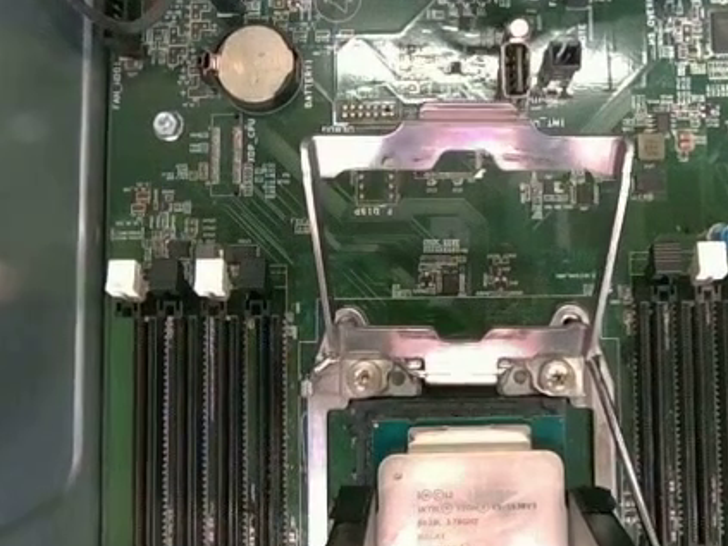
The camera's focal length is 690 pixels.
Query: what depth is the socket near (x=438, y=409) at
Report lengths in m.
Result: 0.162
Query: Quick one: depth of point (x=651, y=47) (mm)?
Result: 167
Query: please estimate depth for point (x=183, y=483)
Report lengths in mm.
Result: 175
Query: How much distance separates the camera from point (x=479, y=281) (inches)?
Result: 6.7
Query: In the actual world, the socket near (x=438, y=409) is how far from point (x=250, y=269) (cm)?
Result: 5.5
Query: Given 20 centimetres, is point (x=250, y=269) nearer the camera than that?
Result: yes
